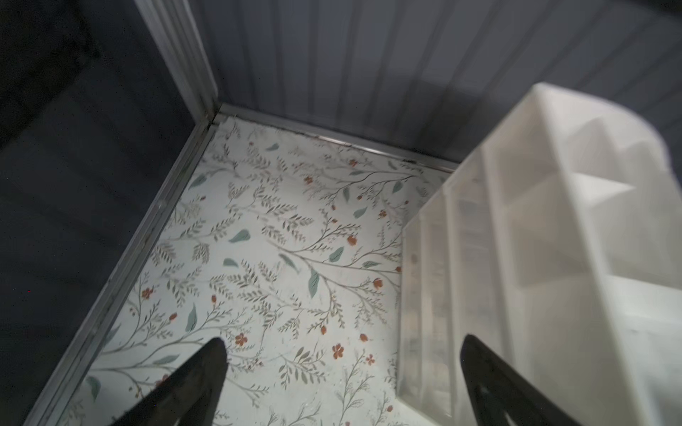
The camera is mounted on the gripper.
The TCP must translate sideways to align with the organizer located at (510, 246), by 12.7 cm right.
For the fingertips to be even with the organizer, the arm must advance 8.6 cm.
